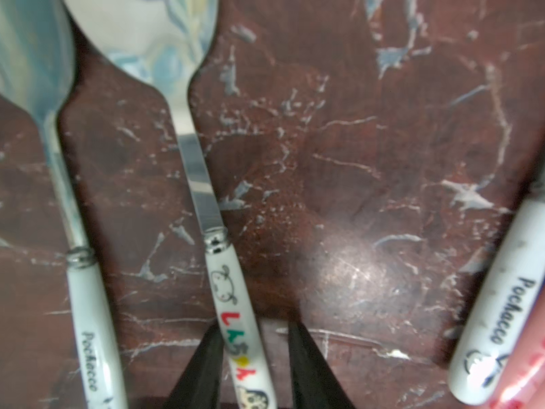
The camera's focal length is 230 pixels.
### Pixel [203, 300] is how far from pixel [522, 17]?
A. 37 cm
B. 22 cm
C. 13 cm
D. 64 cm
C.

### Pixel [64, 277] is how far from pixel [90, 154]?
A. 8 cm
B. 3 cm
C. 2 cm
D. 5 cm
D.

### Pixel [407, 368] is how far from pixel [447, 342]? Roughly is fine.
2 cm

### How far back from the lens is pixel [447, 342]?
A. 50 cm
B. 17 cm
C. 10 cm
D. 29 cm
C.

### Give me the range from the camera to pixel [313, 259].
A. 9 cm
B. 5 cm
A.

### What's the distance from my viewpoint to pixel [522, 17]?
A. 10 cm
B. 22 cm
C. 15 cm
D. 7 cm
D.

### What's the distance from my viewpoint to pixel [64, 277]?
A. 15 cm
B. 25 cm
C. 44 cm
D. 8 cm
D.

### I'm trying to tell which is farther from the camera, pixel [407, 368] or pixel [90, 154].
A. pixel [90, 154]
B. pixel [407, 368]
B.

